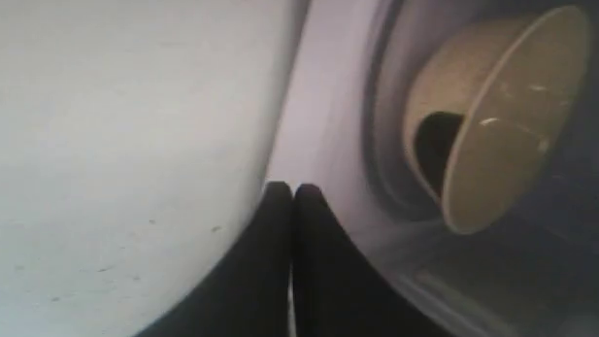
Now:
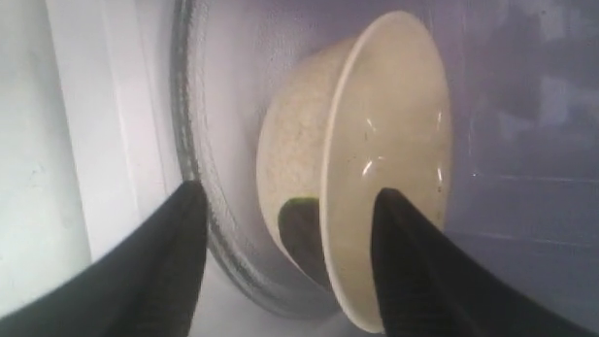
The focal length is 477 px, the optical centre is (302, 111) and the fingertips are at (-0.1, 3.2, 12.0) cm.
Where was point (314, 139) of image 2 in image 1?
[477, 74]
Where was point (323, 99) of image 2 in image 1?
[496, 50]
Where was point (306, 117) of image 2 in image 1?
[475, 59]
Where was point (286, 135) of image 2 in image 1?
[453, 68]
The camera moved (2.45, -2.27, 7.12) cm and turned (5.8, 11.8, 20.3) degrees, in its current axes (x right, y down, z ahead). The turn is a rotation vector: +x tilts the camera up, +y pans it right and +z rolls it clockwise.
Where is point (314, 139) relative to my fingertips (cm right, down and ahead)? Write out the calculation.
In image 1: (477, 74)
Lens distortion: small
With the camera's turn undone = (477, 74) rotated by (-5.8, -11.8, -20.3) degrees = (359, 84)
Shift in y = 84 - 139 = -55 px
Pixels from centre = 84 - 111 = -27 px
Depth = (focal length * move down - pixels from centre * move ahead) / shift = (477 * (-2.27) - (-27) * 7.12) / (-55) = (-1082.79 - (-192.24)) / (-55) = -890.55 / (-55) = 16.2 cm
Right of the camera = (x - centre x) * depth / focal length = (314 - 302) * 16.2 / 477 = 0.4 cm
Down from the camera = (y - centre y) * depth / focal length = (139 - 111) * 16.2 / 477 = 1.0 cm
Offset = (right, down, depth) - fingertips = (0.4, 1.0, 16.2) - (-0.1, 3.2, 12.0) = (0.5, -2.2, 4.2) cm
Between the fingers? no
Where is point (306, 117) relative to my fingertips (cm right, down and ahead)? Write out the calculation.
In image 1: (475, 59)
Lens distortion: small
With the camera's turn undone = (475, 59) rotated by (-5.8, -11.8, -20.3) degrees = (352, 71)
Shift in x = 352 - 306 = 46 px
Pixels from centre = 352 - 302 = 50 px
Depth = (focal length * move right - pixels from centre * move ahead) / shift = (477 * 2.45 - 50 * 7.12) / 46 = (1168.65 - 356) / 46 = 812.65 / 46 = 17.7 cm
Right of the camera = (x - centre x) * depth / focal length = (306 - 302) * 17.7 / 477 = 0.1 cm
Down from the camera = (y - centre y) * depth / focal length = (117 - 111) * 17.7 / 477 = 0.2 cm
Offset = (right, down, depth) - fingertips = (0.1, 0.2, 17.7) - (-0.1, 3.2, 12.0) = (0.2, -3.0, 5.7) cm
Between the fingers? no
